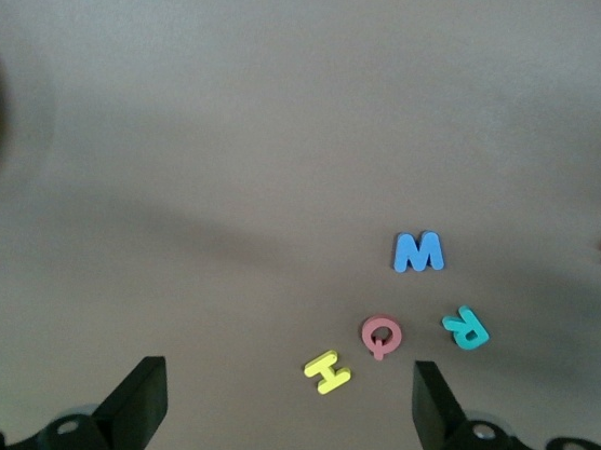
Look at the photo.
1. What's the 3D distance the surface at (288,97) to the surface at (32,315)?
29.1 centimetres
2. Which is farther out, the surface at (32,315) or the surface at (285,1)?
The surface at (32,315)
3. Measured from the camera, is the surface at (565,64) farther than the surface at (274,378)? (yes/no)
No
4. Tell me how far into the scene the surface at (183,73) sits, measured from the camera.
31.8 centimetres
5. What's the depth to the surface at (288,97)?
31.5 centimetres
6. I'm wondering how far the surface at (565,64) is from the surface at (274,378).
34.1 centimetres
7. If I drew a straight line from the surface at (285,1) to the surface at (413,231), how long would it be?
19.7 centimetres
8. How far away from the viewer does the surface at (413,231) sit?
33.1 centimetres
